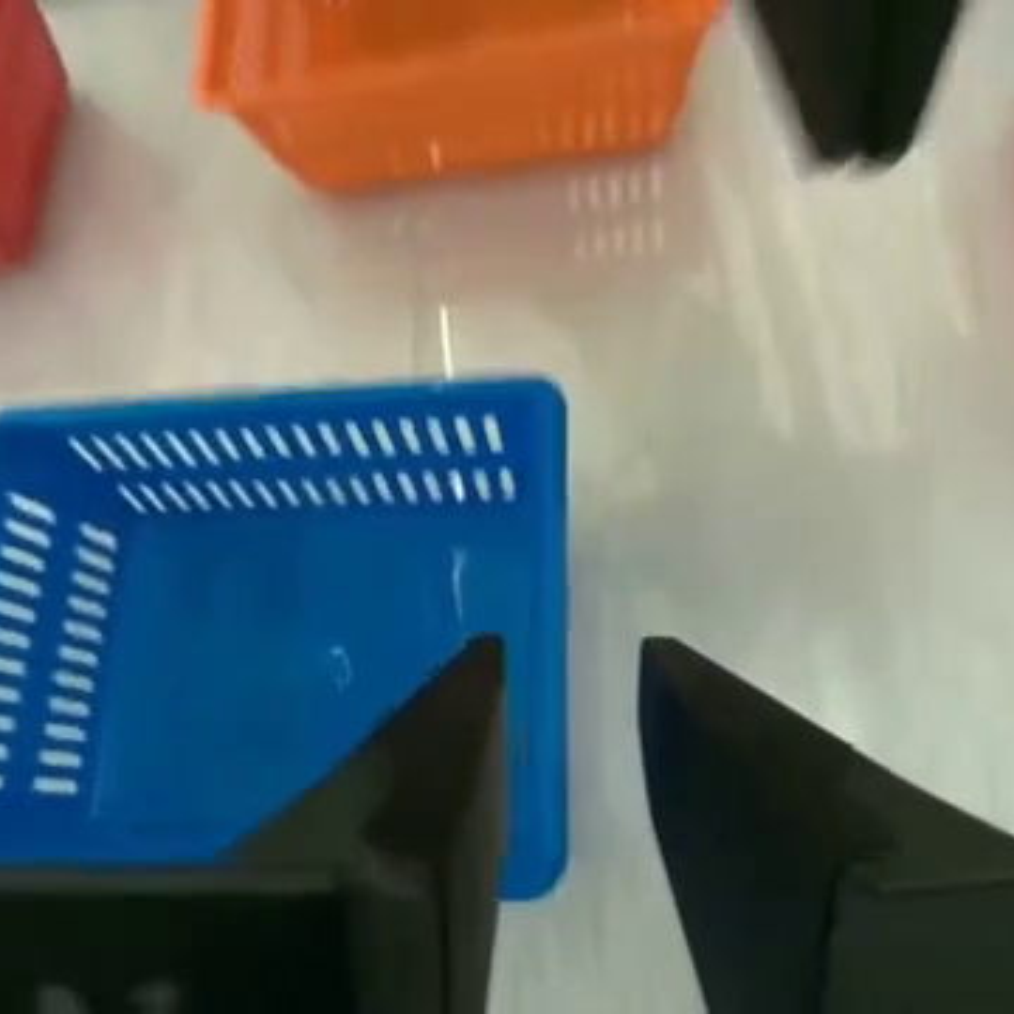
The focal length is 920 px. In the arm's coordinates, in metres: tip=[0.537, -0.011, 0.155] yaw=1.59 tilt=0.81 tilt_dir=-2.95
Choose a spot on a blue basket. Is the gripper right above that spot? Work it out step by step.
Blue basket: pixel (246, 621)
Where the gripper would land: (630, 817)
Gap right in the image ≈ -0.104 m
Gap up in the image ≈ 0.055 m
Image right, in the arm's axes = (cos(yaw), sin(yaw)) = (cos(1.59), sin(1.59)) = (-0.019, 1.000)
Image up, in the arm's axes = (-sin(yaw), cos(yaw)) = (-1.000, -0.019)
Move = gap right × image right + gap up × image up = -0.104 × (-0.019, 1.000) + 0.055 × (-1.000, -0.019) = (-0.053, -0.105) m
Target = tip + move = (0.537, -0.011) + (-0.053, -0.105) = (0.484, -0.116) m
Distance to move = √((-0.053)² + (-0.105)²) = 0.118 m
Lined up (within 0.02 m)? 0.118 ≥ 0.02, so no
